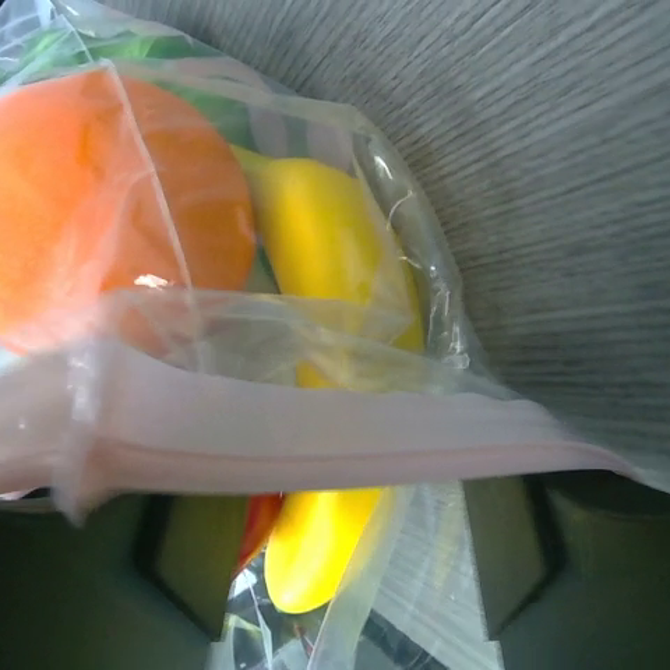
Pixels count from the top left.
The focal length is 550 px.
Q1. If you average the pixel positions of the yellow banana and the orange at pixel [81, 187], is the result to the left or right of the yellow banana? Answer in JSON.
A1. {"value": "left"}

Q2. Answer true or false: in the wrist camera view, the gripper is to the right of the orange at pixel [81, 187]. Answer in JSON.
A2. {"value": "true"}

